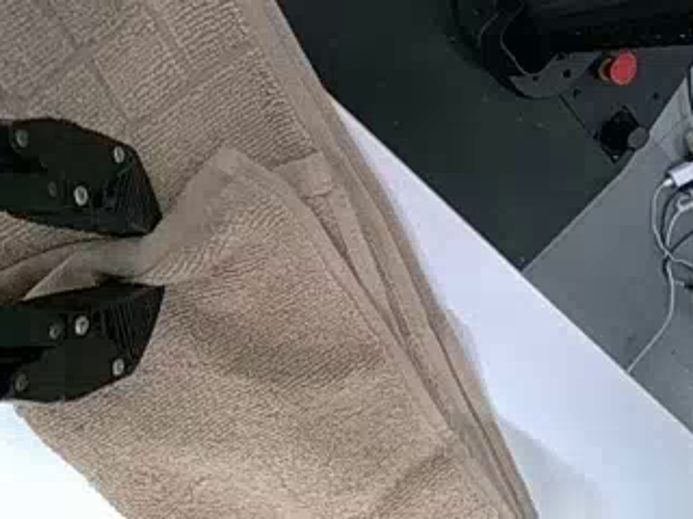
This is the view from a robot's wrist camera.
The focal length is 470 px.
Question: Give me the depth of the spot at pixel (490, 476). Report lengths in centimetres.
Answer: 25.1 cm

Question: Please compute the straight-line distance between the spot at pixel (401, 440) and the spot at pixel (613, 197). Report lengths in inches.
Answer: 45.2 in

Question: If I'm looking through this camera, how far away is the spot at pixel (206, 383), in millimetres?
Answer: 205 mm

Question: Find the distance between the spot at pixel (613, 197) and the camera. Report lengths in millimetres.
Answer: 1170 mm

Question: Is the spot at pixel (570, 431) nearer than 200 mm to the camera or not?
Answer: No

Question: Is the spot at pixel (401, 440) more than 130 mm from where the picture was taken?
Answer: Yes

